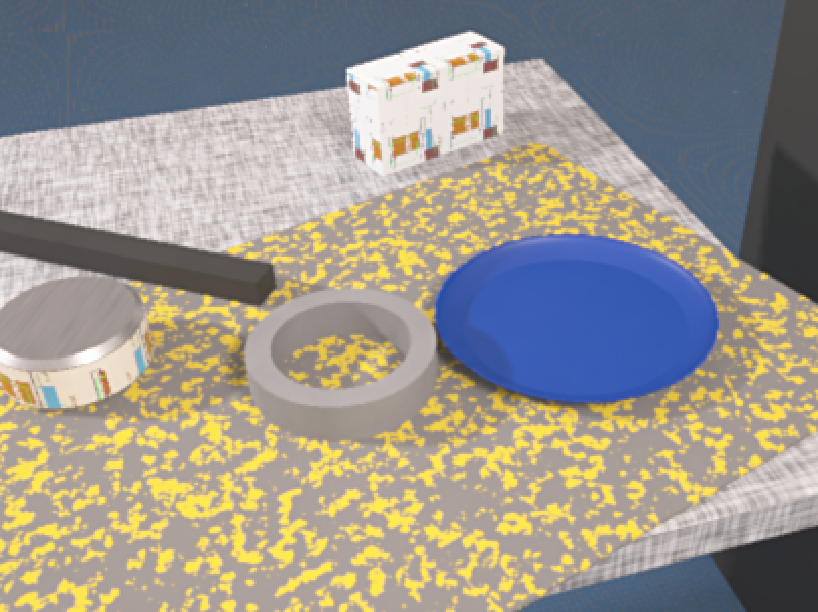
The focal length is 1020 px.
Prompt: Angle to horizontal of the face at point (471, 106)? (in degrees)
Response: approx. 90°

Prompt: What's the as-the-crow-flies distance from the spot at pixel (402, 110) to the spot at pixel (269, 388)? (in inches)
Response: approx. 11.2 in

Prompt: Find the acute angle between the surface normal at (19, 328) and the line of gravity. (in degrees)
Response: approx. 0°

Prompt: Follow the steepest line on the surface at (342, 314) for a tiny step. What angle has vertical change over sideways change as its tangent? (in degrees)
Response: approx. 90°

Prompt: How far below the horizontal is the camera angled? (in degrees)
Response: approx. 36°

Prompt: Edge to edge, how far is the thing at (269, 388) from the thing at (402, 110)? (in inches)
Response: approx. 7.0 in

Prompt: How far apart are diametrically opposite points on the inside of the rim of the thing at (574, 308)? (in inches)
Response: approx. 6.3 in

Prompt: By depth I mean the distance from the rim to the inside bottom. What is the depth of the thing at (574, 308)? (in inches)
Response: approx. 0.4 in

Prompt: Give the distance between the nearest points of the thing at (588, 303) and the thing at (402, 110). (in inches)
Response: approx. 5.5 in

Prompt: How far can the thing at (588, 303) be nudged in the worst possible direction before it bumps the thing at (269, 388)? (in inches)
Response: approx. 0.2 in

